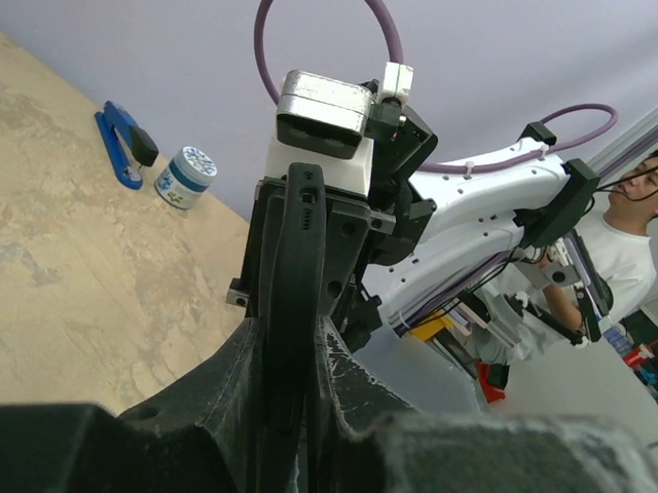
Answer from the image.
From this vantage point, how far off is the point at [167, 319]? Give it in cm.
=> 48.1 centimeters, roughly.
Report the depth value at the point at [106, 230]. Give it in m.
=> 0.501 meters.
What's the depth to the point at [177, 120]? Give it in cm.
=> Roughly 71.3 centimeters.
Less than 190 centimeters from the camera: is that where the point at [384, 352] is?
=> yes
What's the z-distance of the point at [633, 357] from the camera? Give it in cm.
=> It's about 253.9 centimeters away.
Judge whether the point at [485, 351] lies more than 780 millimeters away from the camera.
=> yes
